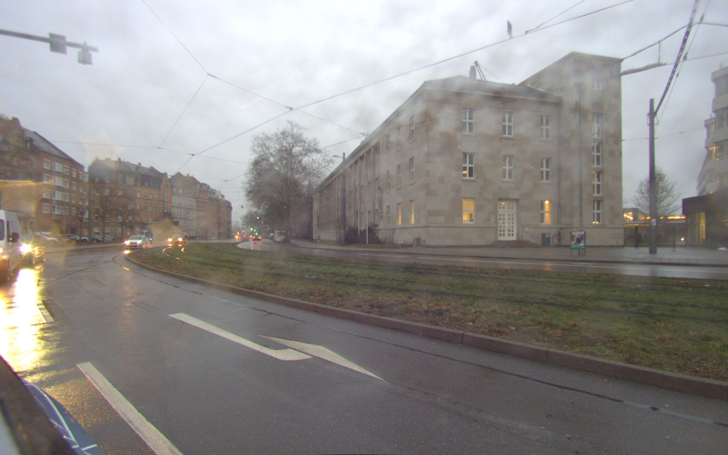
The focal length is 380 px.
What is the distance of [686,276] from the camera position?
10970 mm

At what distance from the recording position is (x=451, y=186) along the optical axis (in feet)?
97.0

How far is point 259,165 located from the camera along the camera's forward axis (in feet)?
165

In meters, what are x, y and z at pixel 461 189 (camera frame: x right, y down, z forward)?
(8.11, -2.85, 29.72)

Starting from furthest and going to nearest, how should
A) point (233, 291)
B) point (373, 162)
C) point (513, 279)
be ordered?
point (373, 162) > point (513, 279) > point (233, 291)

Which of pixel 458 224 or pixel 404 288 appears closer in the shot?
pixel 404 288

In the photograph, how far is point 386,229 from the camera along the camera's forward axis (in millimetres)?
38505

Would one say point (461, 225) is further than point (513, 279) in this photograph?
Yes

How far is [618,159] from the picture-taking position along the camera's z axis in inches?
1244

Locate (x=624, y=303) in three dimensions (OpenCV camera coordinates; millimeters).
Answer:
(5040, 1430, 7160)

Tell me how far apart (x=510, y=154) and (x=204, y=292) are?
91.6ft

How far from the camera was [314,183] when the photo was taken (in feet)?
170

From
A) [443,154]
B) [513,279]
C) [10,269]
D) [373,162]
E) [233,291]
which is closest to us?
[233,291]

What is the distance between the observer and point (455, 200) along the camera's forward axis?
29590 mm

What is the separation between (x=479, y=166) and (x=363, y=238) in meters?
12.6

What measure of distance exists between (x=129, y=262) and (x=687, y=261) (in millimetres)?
26189

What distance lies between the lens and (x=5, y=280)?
12.2 metres

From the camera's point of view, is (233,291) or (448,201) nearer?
(233,291)

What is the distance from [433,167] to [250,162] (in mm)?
33185

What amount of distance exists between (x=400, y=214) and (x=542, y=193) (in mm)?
12047

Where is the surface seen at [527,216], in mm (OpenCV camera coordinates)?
(13958, -762, 31134)

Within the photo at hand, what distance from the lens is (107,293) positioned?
965cm

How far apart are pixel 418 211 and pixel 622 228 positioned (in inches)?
675
